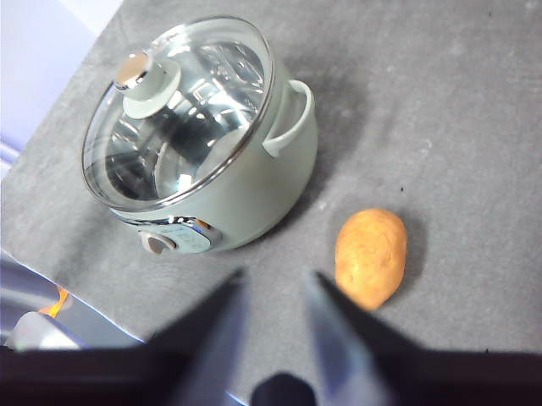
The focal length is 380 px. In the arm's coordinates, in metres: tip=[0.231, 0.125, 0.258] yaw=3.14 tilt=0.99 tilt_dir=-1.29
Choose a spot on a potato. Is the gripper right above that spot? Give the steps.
Potato: at (370, 257)
Spot straight below the gripper: (389, 376)
Offset right in the picture ≈ 0.007 m (measured parallel to the ground, though from here the point appears left of the landing spot)
Offset up in the picture ≈ 0.082 m
Picture right, in the arm's axes = (cos(yaw), sin(yaw)) = (cos(3.14), sin(3.14)) = (-1.000, 0.002)
Picture up, in the arm's axes = (-sin(yaw), cos(yaw)) = (-0.002, -1.000)
Move = offset right × picture right + offset up × picture up = 0.007 × (-1.000, 0.002) + 0.082 × (-0.002, -1.000) = (-0.007, -0.082) m
New position = tip + move = (0.231, 0.125) + (-0.007, -0.082) = (0.224, 0.043) m
Length of the move = √((-0.007)² + (-0.082)²) = 0.082 m
Lined up (within 0.02 m)? 0.082 ≥ 0.02, so no
